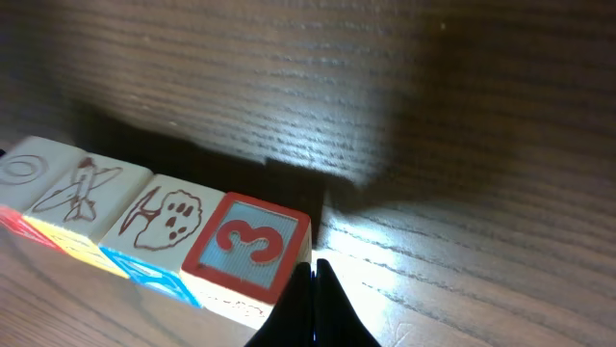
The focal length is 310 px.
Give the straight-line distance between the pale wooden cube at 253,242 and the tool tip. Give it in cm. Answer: 2.1 cm.
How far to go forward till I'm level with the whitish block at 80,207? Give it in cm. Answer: 2.1 cm.
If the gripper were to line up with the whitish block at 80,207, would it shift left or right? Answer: Left.
